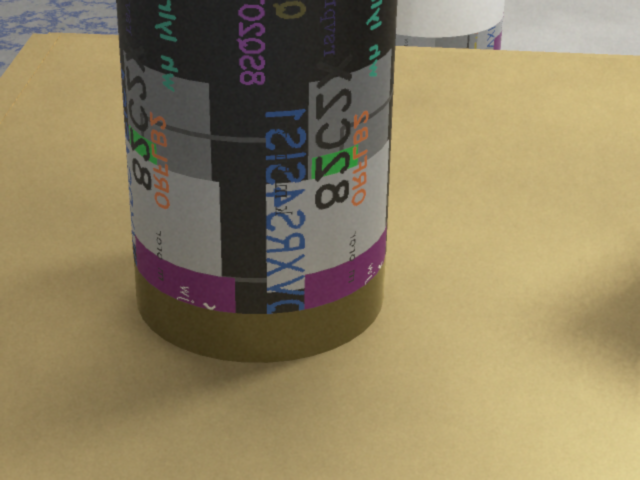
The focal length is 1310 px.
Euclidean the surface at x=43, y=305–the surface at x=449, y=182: 14.1cm.
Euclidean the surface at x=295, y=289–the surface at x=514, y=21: 77.1cm.
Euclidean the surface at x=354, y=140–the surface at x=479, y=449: 7.9cm.
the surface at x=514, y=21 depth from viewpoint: 105.7cm.
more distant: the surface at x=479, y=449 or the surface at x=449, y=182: The surface at x=449, y=182.
